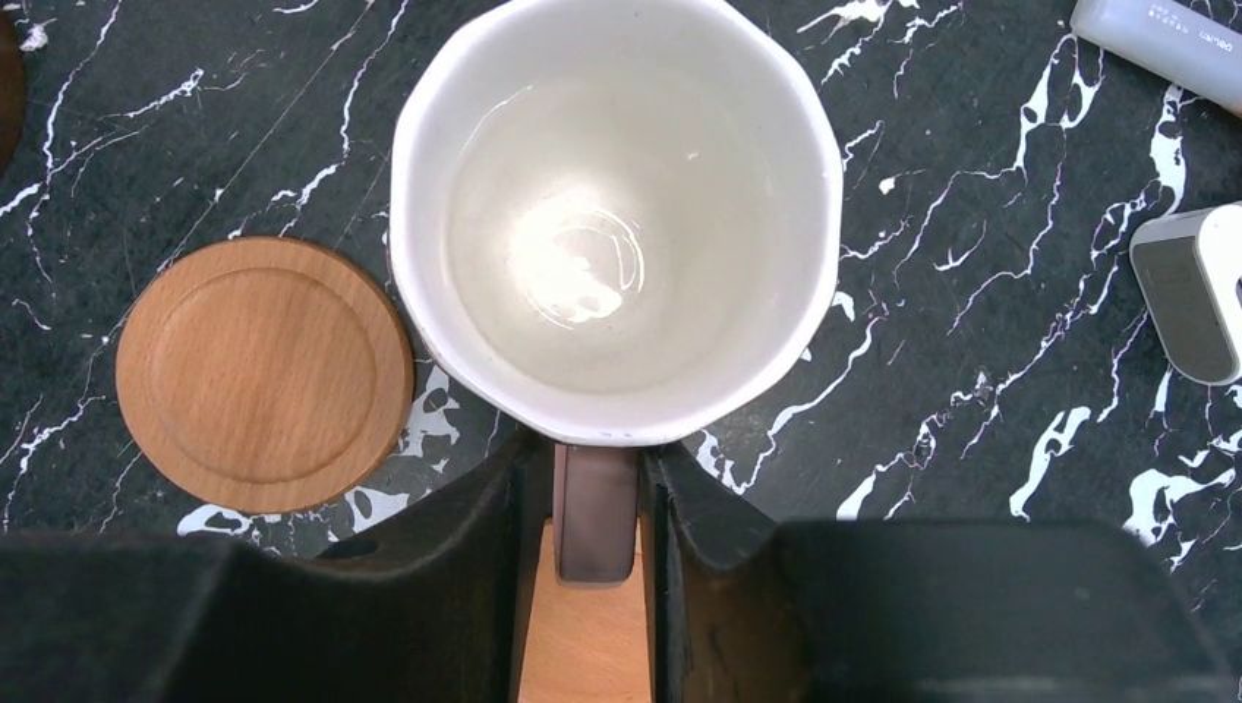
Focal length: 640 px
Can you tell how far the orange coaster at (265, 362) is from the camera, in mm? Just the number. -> 204
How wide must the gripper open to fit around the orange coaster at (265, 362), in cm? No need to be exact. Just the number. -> 9
